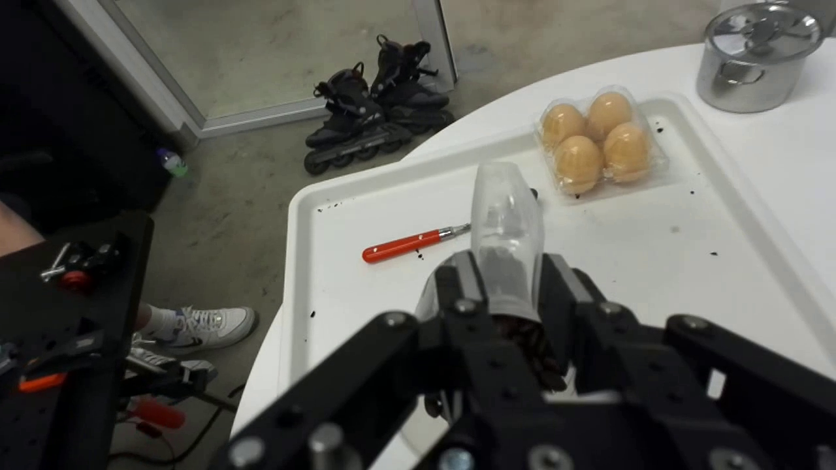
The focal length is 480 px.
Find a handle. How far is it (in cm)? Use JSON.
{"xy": [393, 249], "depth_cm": 50.6}
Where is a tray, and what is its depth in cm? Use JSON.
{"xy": [677, 242], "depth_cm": 42.8}
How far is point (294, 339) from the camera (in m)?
0.465
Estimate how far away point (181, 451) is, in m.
1.250
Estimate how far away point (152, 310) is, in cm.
127.9
